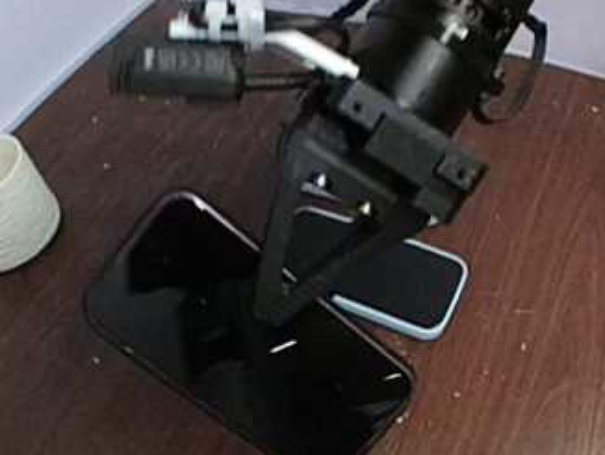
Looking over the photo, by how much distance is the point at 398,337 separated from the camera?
44.3cm

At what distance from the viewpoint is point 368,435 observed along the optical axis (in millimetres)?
286

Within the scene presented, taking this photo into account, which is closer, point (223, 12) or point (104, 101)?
point (223, 12)

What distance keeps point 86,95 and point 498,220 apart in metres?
0.479

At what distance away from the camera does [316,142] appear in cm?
23.5

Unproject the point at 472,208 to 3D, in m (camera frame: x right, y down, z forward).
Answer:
(0.145, -0.017, 0.523)

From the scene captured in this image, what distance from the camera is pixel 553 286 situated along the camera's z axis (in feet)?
1.511

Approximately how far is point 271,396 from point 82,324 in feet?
0.825

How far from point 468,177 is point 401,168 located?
25mm

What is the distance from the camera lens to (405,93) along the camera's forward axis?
23.5cm

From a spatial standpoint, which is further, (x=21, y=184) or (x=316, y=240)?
(x=21, y=184)

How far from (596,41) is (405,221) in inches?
23.32

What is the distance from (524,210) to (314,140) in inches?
13.35

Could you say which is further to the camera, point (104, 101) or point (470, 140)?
point (104, 101)

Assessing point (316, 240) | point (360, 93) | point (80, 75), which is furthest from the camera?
point (80, 75)

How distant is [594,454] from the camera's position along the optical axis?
36.6 cm

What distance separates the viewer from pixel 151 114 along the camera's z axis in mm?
655

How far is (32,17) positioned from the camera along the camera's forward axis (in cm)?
68.4

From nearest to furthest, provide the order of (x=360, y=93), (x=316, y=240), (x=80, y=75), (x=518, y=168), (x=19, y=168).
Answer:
1. (x=360, y=93)
2. (x=316, y=240)
3. (x=19, y=168)
4. (x=518, y=168)
5. (x=80, y=75)

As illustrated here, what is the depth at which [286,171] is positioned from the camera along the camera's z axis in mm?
241

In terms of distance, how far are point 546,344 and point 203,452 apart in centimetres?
25.7

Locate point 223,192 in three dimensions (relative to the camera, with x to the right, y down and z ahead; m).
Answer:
(-0.071, -0.032, 0.559)

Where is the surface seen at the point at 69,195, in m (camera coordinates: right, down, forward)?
(-0.226, -0.034, 0.580)
